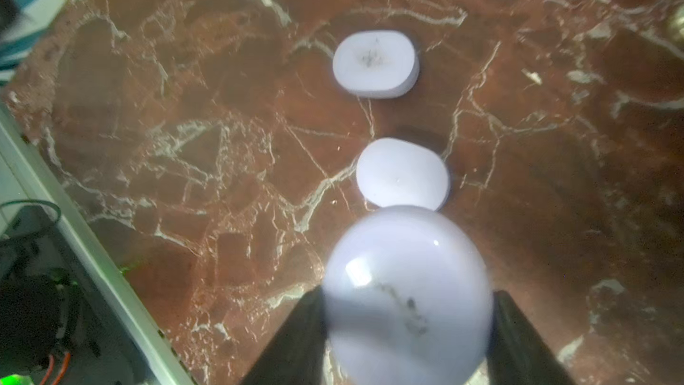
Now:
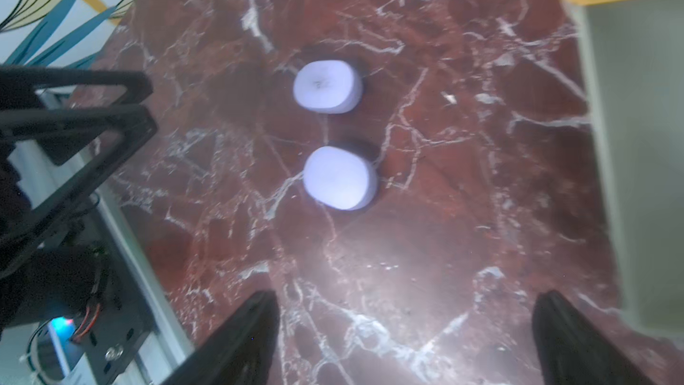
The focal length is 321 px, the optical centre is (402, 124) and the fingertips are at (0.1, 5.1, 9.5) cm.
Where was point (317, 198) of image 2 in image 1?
[372, 202]
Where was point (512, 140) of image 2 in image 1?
[620, 126]
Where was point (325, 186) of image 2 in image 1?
[386, 186]
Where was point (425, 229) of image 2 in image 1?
[516, 237]
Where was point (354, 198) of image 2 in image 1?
[429, 200]
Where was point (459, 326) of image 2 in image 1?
[573, 354]
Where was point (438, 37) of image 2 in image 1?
[512, 4]
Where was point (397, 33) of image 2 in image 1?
[457, 1]
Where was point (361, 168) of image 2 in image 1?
[435, 163]
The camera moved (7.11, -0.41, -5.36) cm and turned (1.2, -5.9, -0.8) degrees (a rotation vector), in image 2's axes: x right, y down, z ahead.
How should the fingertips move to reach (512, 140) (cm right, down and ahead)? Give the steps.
Same point in image 1: (620, 126)
Lens distortion: small
Without the rotation = (620, 126) rotated by (-1.2, 5.9, 0.8) degrees = (672, 137)
Disparity in x = 672 - 512 = 160 px
Pixels from centre = 672 - 402 = 270 px
Depth = (focal length * move right - pixels from centre * move ahead) / disparity = (321 * 7.11 - 270 * (-5.36)) / 160 = (2282.31 - (-1447.2)) / 160 = 3729.51 / 160 = 23.3 cm
Right of the camera = (x - centre x) * depth / focal length = (512 - 402) * 23.3 / 321 = 8.0 cm
Down from the camera = (y - centre y) * depth / focal length = (140 - 124) * 23.3 / 321 = 1.2 cm
Offset = (right, down, depth) - fingertips = (8.0, 1.2, 23.3) - (0.1, 5.1, 9.5) = (7.9, -3.9, 13.8) cm
If I closed now, would that point be between the fingertips? no
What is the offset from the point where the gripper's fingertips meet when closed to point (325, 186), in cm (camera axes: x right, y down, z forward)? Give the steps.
Same point in image 1: (386, 186)
Lens distortion: small
Without the rotation = (386, 186) rotated by (-1.2, 5.9, 0.8) degrees = (418, 193)
Disparity in x = 418 - 325 = 93 px
Pixels from centre = 418 - 402 = 16 px
Depth = (focal length * move right - pixels from centre * move ahead) / disparity = (321 * 7.11 - 16 * (-5.36)) / 93 = (2282.31 - (-85.76)) / 93 = 2368.07 / 93 = 25.5 cm
Right of the camera ~ -6.2 cm
Down from the camera ~ 4.6 cm
Offset = (right, down, depth) - fingertips = (-6.2, 4.6, 25.5) - (0.1, 5.1, 9.5) = (-6.3, -0.5, 16.0) cm
If I closed now, would that point be between the fingertips? no
